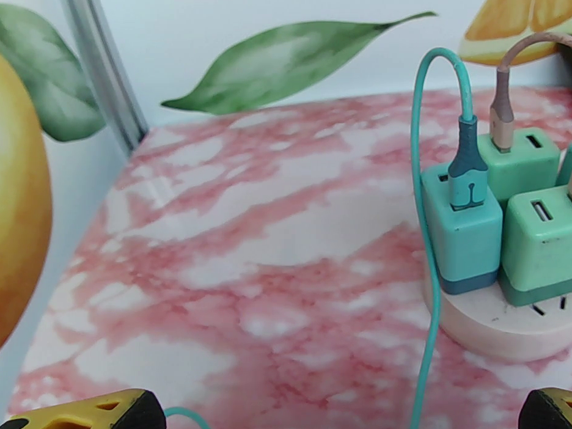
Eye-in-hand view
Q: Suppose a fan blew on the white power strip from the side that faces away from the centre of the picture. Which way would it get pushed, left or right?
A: left
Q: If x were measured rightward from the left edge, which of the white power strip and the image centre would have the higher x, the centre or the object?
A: the object
